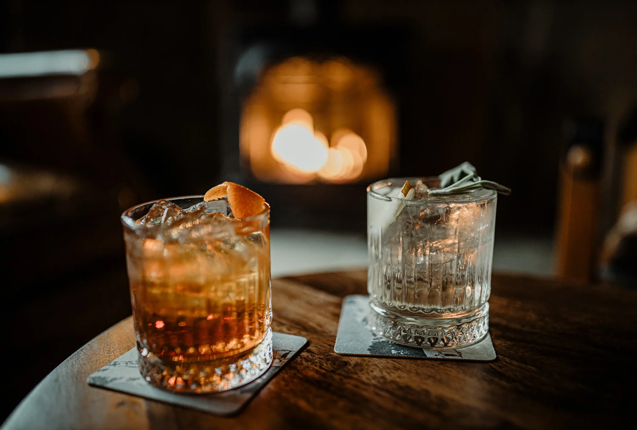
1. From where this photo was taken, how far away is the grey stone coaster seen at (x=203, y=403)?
About 401 mm
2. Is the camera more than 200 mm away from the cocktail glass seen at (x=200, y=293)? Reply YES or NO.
YES
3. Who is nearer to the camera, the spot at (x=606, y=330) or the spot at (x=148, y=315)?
The spot at (x=148, y=315)
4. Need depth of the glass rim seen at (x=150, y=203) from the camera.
About 455 mm
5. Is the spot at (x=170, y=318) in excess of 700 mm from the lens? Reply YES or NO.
NO
